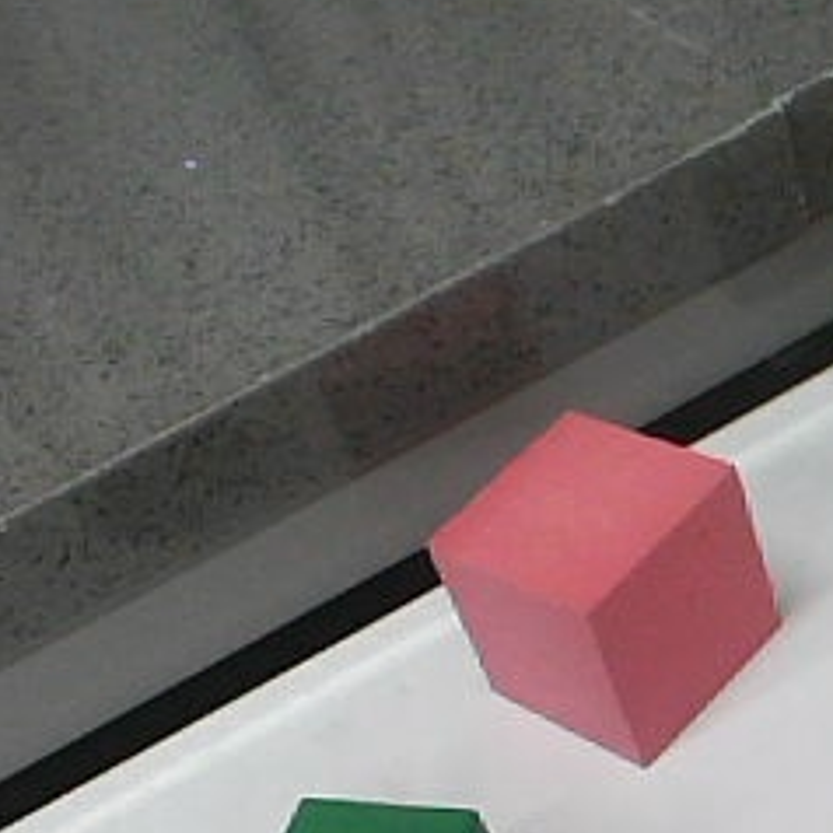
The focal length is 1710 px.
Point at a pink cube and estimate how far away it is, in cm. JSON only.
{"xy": [603, 568], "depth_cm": 41.7}
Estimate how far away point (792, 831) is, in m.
0.416
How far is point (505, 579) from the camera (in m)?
0.427
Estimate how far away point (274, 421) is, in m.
0.467
